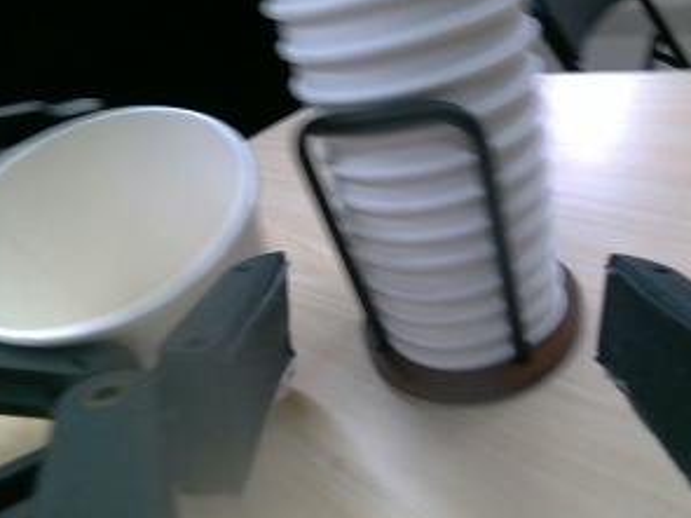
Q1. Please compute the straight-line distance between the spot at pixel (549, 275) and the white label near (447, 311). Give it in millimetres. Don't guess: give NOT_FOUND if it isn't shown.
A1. NOT_FOUND

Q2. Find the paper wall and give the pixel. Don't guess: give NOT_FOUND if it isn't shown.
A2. NOT_FOUND

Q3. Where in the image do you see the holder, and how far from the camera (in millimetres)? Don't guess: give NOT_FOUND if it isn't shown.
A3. (408, 116), 148 mm

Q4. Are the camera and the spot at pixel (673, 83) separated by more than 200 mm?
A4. yes

